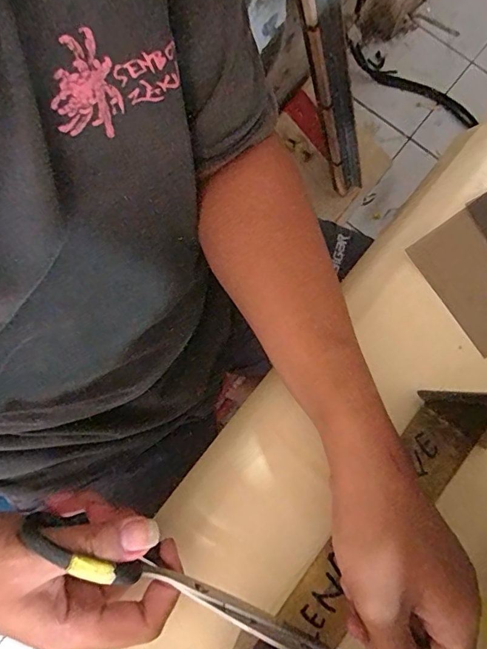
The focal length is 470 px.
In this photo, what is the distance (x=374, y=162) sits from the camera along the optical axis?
1.286 m

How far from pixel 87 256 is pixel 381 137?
3.982ft

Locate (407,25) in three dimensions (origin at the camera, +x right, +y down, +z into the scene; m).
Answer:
(0.489, -0.890, 1.414)

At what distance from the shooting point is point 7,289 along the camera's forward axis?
270 mm

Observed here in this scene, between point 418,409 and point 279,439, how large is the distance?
3.94 inches

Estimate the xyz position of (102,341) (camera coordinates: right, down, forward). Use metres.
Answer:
(-0.105, 0.013, 0.358)

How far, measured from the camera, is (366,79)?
1336mm

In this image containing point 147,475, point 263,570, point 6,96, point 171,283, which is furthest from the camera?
point 147,475

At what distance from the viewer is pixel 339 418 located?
267mm

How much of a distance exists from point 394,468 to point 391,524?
28mm

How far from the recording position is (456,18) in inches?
55.94

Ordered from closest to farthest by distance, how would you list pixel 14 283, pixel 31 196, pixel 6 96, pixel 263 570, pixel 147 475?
pixel 6 96 → pixel 31 196 → pixel 14 283 → pixel 263 570 → pixel 147 475

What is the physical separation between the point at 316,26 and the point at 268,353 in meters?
0.784

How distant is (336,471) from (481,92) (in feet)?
4.815

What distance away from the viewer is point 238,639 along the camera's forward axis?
30.6 centimetres

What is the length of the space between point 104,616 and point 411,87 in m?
1.468

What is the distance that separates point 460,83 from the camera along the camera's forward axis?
136.4 centimetres

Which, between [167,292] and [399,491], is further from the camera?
[167,292]

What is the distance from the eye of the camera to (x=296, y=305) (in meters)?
0.300

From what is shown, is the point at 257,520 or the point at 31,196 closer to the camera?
the point at 31,196

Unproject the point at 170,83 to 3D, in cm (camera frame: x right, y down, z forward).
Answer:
(-4.0, -13.1, 26.2)

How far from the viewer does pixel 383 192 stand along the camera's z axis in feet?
4.173
